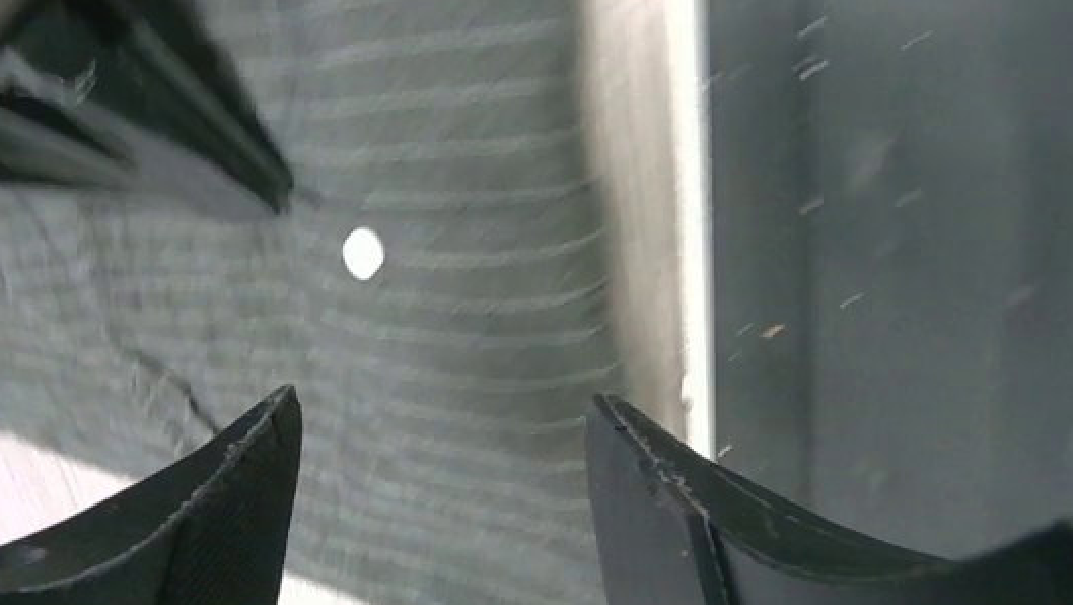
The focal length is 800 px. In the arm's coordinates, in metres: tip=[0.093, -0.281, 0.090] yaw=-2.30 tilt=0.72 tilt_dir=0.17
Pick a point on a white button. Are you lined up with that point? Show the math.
White button: at (362, 252)
Where the gripper would land if lowered vertically: (561, 318)
Error right in the image ~ -0.061 m
Error up in the image ~ 0.002 m
Image right, in the arm's axes = (cos(yaw), sin(yaw)) = (cos(-2.30), sin(-2.30)) = (-0.666, -0.746)
Image up, in the arm's axes = (-sin(yaw), cos(yaw)) = (0.746, -0.666)
Move = error right * image right + error up * image up = -0.061 * (-0.666, -0.746) + 0.002 * (0.746, -0.666) = (0.042, 0.044) m
Target = tip + move = (0.093, -0.281) + (0.042, 0.044) = (0.135, -0.237) m
Length of the move = sqrt(0.042**2 + 0.044**2) = 0.061 m
Lined up (within 0.02 m)? 0.061 >= 0.02, so no
